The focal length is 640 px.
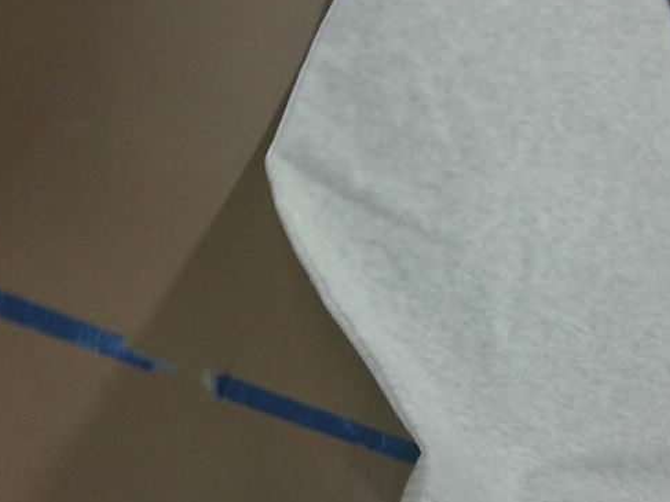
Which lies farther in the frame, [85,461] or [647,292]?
[647,292]

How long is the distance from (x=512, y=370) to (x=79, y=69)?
24.0 centimetres

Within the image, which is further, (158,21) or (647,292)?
(647,292)

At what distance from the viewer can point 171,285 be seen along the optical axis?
11.33 inches

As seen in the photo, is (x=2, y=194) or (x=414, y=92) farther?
(x=414, y=92)

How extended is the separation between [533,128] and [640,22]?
0.297 feet

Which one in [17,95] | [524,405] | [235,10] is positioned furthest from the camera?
[524,405]

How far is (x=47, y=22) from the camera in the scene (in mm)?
270

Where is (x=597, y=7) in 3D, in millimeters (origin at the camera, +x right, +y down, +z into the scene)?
(137, -127, 322)

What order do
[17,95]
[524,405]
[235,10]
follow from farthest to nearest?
1. [524,405]
2. [235,10]
3. [17,95]

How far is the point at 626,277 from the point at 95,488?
27.3 centimetres

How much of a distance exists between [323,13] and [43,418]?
0.217 meters

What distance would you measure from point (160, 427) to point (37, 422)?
0.049 m

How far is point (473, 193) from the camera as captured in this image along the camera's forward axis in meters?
0.306

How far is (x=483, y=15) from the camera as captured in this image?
1.009 feet

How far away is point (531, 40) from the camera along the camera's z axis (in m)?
0.313

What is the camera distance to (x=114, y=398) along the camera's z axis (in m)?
0.283

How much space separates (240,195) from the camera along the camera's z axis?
0.294 m

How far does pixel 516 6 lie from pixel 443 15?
0.040m

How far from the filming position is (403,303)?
30.3cm

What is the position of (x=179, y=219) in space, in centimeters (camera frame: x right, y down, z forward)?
(-6.9, -1.4, 28.8)

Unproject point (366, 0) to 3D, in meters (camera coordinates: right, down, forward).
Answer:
(0.015, -0.119, 0.299)

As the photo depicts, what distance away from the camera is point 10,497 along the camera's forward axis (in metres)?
0.276
